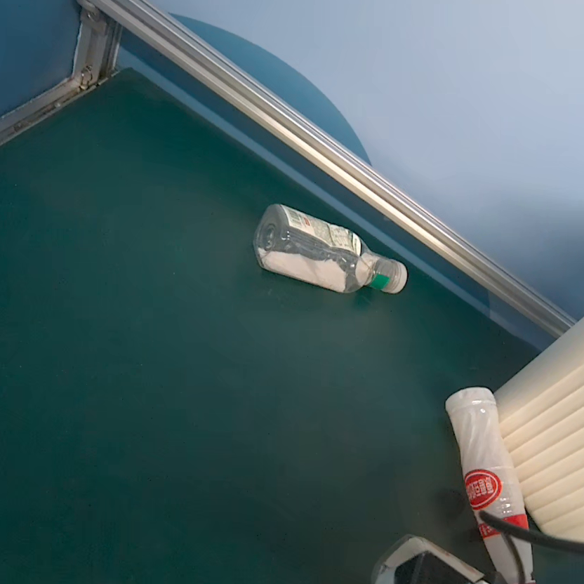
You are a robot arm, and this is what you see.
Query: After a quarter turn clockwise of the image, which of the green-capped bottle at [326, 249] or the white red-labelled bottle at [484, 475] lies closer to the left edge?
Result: The white red-labelled bottle.
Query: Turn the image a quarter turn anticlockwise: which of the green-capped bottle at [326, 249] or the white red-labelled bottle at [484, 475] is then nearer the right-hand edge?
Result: The white red-labelled bottle.
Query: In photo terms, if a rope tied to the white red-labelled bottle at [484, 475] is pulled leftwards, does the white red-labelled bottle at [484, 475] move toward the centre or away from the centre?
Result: Toward the centre.
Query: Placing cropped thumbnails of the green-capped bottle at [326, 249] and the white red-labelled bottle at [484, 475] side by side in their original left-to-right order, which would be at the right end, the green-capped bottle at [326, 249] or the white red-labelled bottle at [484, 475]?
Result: The white red-labelled bottle.
